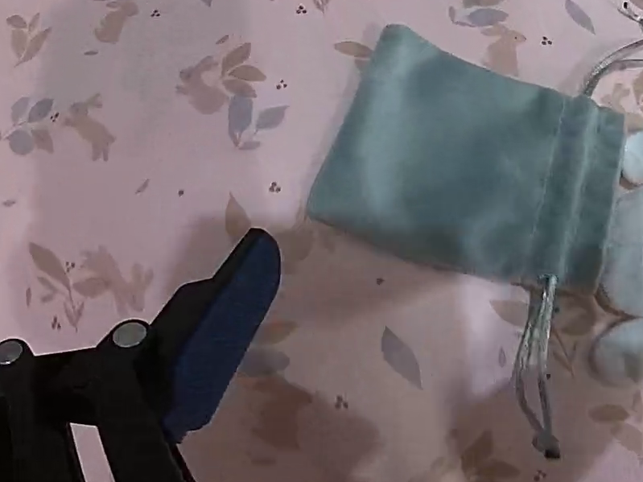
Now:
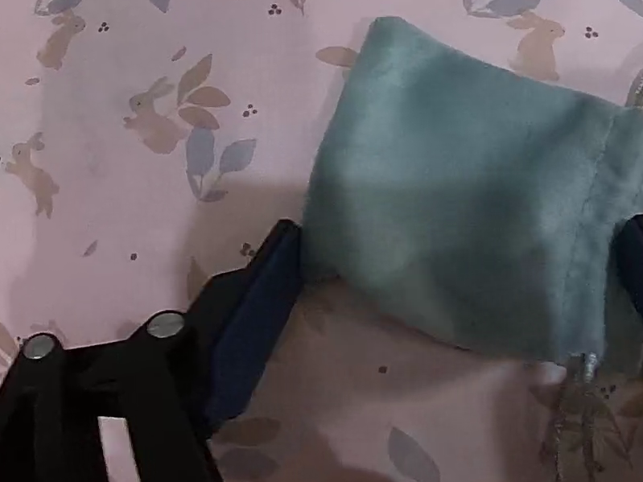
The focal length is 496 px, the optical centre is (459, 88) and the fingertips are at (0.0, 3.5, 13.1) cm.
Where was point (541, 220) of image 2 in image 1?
[513, 181]
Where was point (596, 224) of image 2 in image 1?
[555, 185]
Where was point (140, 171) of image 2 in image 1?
[188, 127]
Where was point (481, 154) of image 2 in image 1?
[467, 129]
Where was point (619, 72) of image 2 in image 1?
[570, 73]
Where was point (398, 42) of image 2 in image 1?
[405, 44]
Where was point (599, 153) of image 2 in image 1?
[558, 133]
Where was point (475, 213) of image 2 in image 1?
[460, 174]
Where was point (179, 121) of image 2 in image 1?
[223, 89]
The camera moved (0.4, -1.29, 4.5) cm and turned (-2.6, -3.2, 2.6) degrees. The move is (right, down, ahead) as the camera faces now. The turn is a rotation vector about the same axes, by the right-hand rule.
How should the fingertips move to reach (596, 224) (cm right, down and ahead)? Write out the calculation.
Same point in image 1: (555, 185)
Lens distortion: too large to triangulate
Estimated depth ~ 11.9 cm
Right of the camera ~ 3.5 cm
Down from the camera ~ 3.5 cm
Offset = (right, down, depth) - fingertips = (3.5, 3.5, 11.9) - (0.0, 3.5, 13.1) = (3.5, 0.0, -1.2) cm
Is that point where the fingertips would close? maybe
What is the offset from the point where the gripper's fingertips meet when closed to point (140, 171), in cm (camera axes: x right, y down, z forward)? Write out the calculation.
Same point in image 1: (188, 127)
Lens distortion: too large to triangulate
Estimated depth ~ 11.7 cm
Right of the camera ~ -8.9 cm
Down from the camera ~ 2.3 cm
Offset = (right, down, depth) - fingertips = (-8.9, 2.3, 11.7) - (0.0, 3.5, 13.1) = (-8.9, -1.2, -1.4) cm
Is that point where the fingertips would close? no
